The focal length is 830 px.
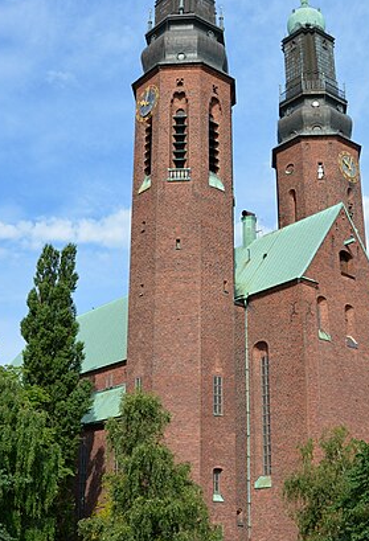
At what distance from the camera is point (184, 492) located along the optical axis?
74.0 feet

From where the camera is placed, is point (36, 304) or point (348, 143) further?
point (348, 143)

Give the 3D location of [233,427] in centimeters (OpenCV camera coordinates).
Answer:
(214, 687, 3622)

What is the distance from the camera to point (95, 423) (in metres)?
45.5

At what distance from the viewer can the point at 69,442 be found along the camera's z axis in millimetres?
38060

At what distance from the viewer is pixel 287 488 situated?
28211 mm

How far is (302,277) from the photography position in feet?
124

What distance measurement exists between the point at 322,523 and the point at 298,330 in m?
11.9

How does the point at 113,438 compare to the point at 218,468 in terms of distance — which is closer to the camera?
the point at 113,438

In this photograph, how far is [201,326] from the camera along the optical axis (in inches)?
1434

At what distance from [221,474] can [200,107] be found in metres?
17.3

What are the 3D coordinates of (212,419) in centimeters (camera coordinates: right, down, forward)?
(119, 638, 3543)

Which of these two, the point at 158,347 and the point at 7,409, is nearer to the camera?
the point at 7,409

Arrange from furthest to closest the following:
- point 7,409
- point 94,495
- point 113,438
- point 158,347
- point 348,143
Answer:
point 348,143
point 94,495
point 158,347
point 7,409
point 113,438

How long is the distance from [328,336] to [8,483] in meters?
18.0

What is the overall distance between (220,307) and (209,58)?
12910mm

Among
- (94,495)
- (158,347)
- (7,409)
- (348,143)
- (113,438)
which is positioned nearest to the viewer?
(113,438)

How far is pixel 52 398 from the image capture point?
1506 inches

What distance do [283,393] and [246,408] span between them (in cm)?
211

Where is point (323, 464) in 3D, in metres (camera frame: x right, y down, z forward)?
(4.66, 6.53, 27.80)

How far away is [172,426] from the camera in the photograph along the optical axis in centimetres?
3479

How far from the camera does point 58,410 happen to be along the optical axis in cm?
3793

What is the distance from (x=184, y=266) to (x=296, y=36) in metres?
27.1
